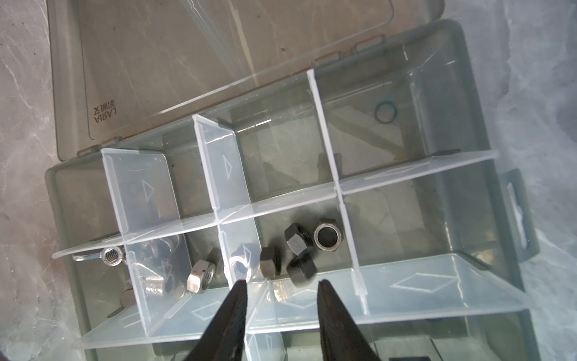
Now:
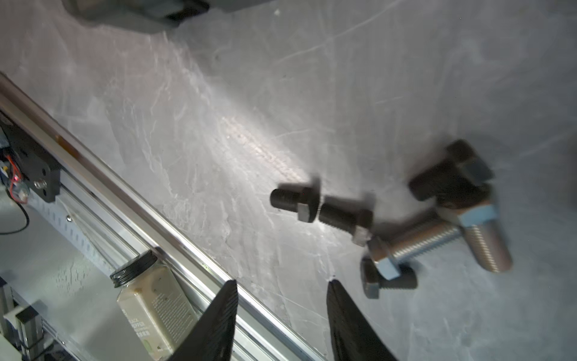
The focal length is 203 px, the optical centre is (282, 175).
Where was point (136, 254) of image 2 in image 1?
out of view
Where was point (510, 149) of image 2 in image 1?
out of view
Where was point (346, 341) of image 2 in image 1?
on the gripper
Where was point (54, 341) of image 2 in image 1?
out of view
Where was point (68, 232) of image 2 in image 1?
out of view
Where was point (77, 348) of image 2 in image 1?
out of view
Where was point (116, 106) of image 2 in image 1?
out of view
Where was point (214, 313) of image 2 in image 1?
on the gripper
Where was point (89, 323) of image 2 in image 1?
out of view
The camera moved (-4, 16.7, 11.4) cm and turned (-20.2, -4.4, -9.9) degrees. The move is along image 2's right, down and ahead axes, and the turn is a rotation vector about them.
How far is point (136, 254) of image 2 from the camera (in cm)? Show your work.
Match in image 1: out of view, so can't triangulate
Estimated depth ≈ 26.0 cm
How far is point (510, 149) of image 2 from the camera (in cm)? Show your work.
Match in image 1: out of view, so can't triangulate
Estimated depth ≈ 10.5 cm
